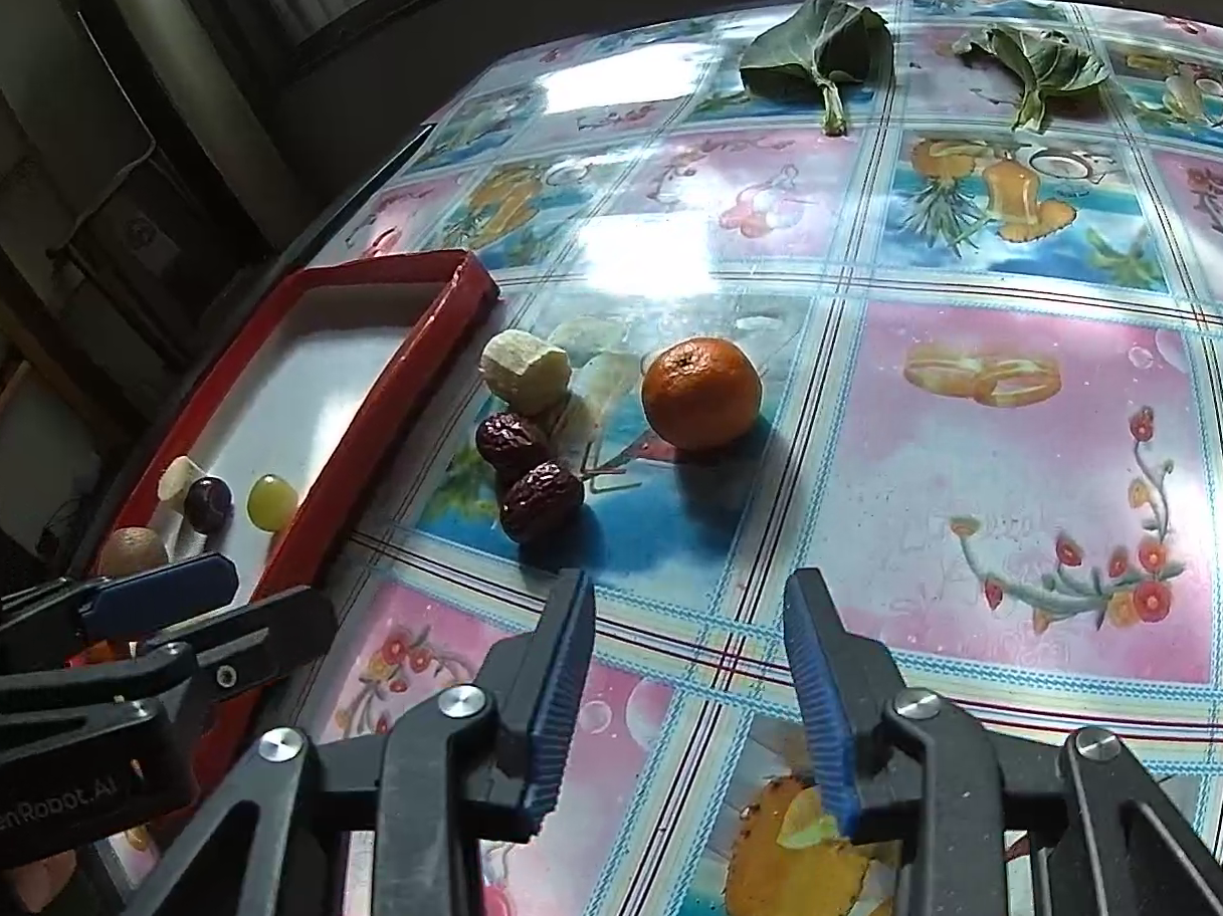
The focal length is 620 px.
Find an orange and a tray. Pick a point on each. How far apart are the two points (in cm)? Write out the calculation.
Orange: at (700, 392), depth ≈ 18.0 cm
Tray: at (392, 415), depth ≈ 23.4 cm
Offset across the image ≈ 12.5 cm
Depth offset = 23.4 - 18.0 = 5.4 cm
Total distance = √(offset across the image² + depth offset²) = √(12.5² + 5.4²) = 13.6 cm
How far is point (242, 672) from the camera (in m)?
0.10
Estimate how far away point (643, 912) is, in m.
0.12
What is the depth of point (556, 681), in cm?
8.2
